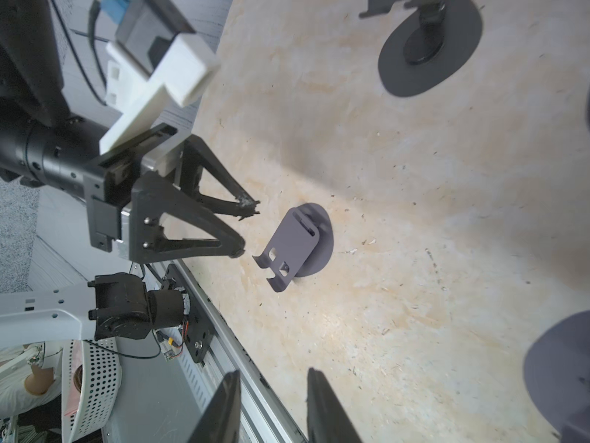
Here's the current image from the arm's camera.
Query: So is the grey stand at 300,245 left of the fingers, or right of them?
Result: right
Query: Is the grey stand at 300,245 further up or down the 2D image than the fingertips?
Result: up
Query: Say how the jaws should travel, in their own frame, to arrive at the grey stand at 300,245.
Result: 2.7cm right; 4.7cm down; 18.4cm forward
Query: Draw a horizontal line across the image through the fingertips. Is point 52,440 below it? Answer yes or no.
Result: yes
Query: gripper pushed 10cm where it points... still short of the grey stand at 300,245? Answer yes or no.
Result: yes
